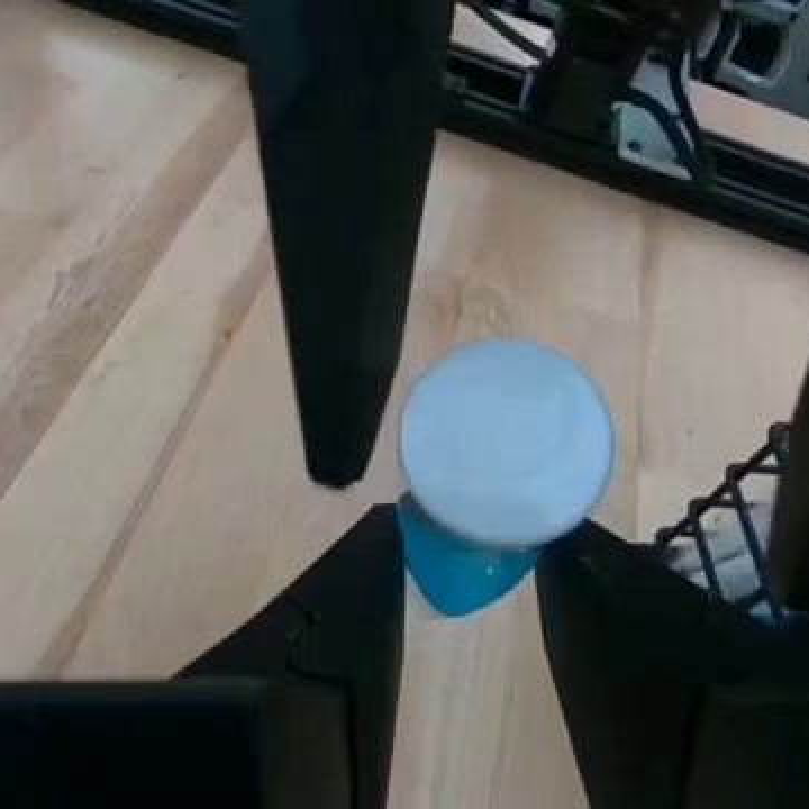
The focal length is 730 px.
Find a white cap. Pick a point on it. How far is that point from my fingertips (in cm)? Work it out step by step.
Where the fingertips would meet: at (466, 531), depth ≈ 10.9 cm
White cap: at (506, 439), depth ≈ 7.3 cm
Ahead = object depth − fingertip depth = 7.3 − 10.9 = -3.6 cm
Right of the fingertips ≈ 0.1 cm
Down from the fingertips ≈ -1.5 cm
Straight-line distance = √(ahead² + right² + down²) = √((-3.6)² + 0.1² + (-1.5)²) = 3.9 cm
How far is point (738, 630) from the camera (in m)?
0.066
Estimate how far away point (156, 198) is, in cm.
35.7
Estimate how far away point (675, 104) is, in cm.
43.1
